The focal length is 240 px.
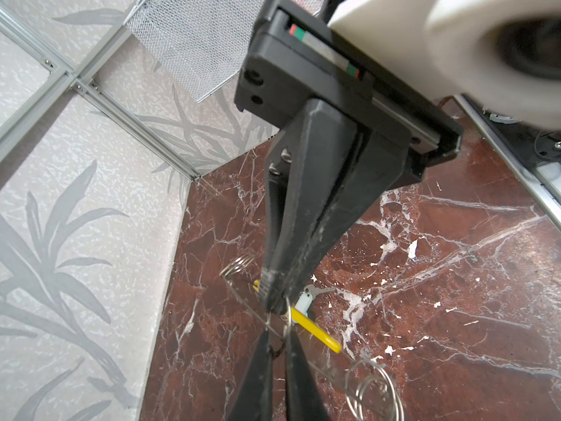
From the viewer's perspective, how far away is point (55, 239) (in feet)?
1.540

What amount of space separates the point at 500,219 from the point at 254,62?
376mm

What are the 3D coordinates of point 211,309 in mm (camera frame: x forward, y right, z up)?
(489, -143, -191)

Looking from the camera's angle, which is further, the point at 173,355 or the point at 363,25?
the point at 173,355

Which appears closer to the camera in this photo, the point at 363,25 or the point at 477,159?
the point at 363,25

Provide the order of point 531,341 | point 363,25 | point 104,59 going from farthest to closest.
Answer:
point 104,59 → point 531,341 → point 363,25

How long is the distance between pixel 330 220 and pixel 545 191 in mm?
378

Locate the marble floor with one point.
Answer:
[454,292]

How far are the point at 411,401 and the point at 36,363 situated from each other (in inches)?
22.67

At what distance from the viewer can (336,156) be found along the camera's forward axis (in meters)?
0.089

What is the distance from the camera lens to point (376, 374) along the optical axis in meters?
0.295

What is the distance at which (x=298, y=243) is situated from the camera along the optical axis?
0.307 feet

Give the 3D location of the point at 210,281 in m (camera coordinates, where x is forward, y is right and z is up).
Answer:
(0.530, -0.158, -0.149)

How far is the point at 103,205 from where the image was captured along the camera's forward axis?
0.571 metres

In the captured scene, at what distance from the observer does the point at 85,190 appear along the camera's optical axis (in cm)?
54.6

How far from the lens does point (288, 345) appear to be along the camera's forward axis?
8.2cm

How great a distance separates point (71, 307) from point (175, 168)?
47.1 centimetres

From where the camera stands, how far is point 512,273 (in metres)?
0.278

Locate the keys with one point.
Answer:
[304,302]

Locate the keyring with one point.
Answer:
(316, 331)
